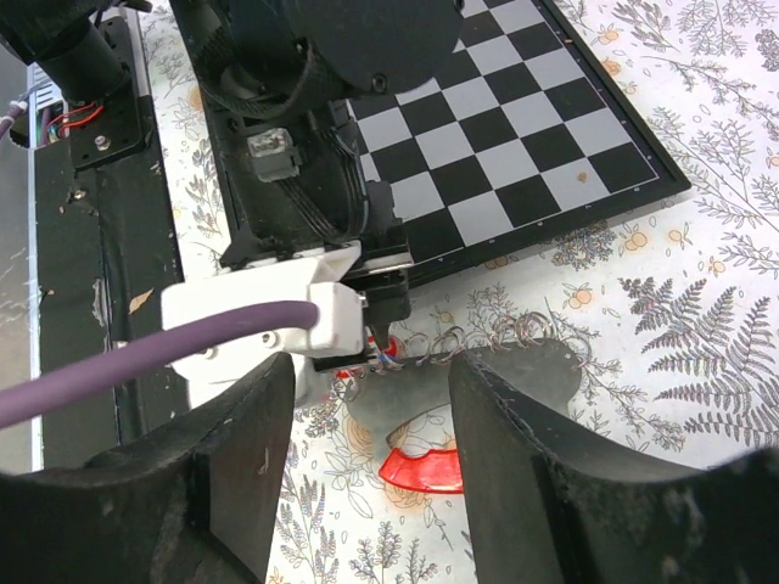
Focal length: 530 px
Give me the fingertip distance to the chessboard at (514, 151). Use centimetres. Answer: I'd put it at 29.1 centimetres.
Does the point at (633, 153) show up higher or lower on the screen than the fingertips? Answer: In the camera image, the point at (633, 153) appears higher than the fingertips.
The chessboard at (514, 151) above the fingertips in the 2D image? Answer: Yes.
